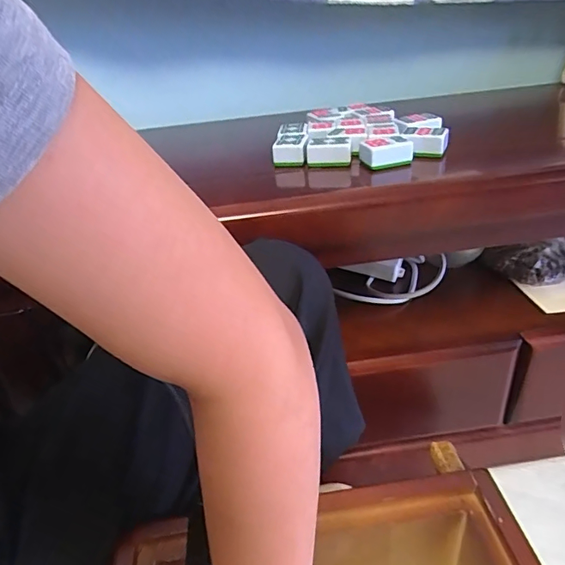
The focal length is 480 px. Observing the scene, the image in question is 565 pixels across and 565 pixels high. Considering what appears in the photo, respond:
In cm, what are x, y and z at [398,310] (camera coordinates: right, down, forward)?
(16.4, 3.9, 67.7)

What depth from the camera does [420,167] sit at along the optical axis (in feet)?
1.731

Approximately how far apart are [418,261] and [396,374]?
21.3cm

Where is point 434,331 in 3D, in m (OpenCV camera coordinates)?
(0.202, 0.066, 0.638)

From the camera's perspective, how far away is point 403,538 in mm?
366

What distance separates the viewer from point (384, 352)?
60.7cm

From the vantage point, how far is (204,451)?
0.743 ft

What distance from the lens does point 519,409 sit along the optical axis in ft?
2.194

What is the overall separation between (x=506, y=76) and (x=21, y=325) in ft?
2.963

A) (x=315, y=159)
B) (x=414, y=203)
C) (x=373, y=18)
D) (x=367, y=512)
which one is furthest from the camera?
(x=373, y=18)

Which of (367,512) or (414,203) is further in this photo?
(414,203)

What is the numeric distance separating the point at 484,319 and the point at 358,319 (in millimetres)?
168

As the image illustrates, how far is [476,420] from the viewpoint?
2.159ft

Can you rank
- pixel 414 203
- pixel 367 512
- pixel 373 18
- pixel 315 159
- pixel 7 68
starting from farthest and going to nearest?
pixel 373 18 > pixel 315 159 > pixel 414 203 > pixel 367 512 > pixel 7 68

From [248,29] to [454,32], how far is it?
354mm

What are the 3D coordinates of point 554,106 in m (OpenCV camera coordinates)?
(0.443, -0.288, 0.781)

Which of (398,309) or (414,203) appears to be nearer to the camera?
(414,203)

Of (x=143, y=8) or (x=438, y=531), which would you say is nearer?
(x=438, y=531)

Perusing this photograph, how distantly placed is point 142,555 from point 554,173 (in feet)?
1.623

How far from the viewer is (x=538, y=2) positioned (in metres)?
0.706

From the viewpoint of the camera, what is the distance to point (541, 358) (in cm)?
62.1

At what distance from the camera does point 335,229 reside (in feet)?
1.631

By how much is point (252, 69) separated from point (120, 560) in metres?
0.608
